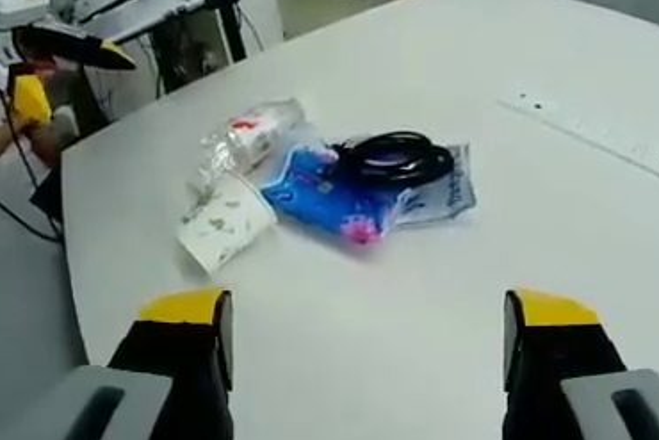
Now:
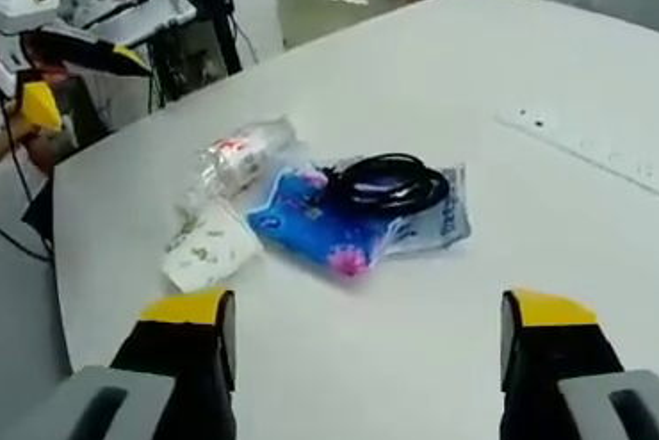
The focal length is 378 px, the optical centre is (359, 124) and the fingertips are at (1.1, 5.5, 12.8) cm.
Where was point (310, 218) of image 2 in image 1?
[322, 191]
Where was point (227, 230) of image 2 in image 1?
[242, 201]
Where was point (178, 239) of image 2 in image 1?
[195, 211]
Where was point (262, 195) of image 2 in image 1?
[275, 170]
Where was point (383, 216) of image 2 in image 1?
[393, 187]
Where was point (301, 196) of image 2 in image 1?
[314, 171]
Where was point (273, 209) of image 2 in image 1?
[286, 183]
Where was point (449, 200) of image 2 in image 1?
[454, 174]
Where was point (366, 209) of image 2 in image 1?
[375, 181]
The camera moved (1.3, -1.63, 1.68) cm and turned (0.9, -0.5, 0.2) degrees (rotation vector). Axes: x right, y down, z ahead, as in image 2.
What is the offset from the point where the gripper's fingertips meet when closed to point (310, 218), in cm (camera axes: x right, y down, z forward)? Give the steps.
Match in image 1: (322, 191)
Lens distortion: small
Without the rotation = (322, 191) rotated by (-0.9, 0.5, -0.2) degrees = (325, 197)
Shift in y = 197 - 218 = -21 px
Pixels from centre = 197 - 124 = 73 px
Depth = (focal length * move down - pixels from centre * move ahead) / shift = (378 * (-1.63) - 73 * 1.68) / (-21) = (-616.14 - 122.64) / (-21) = -738.78 / (-21) = 35.2 cm
Right of the camera: about -4.7 cm
Down from the camera: about 9.0 cm
Offset = (right, down, depth) - fingertips = (-4.7, 9.0, 35.2) - (1.1, 5.5, 12.8) = (-5.8, 3.5, 22.4) cm
Is that point where the fingertips would close? no
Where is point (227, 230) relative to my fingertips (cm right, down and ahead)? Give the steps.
Match in image 1: (242, 201)
Lens distortion: too large to triangulate
Depth by eye: about 29.4 cm
Right of the camera: about -11.1 cm
Down from the camera: about 8.9 cm
Offset = (right, down, depth) - fingertips = (-11.1, 8.9, 29.4) - (1.1, 5.5, 12.8) = (-12.2, 3.4, 16.6) cm
Is that point where the fingertips would close? no
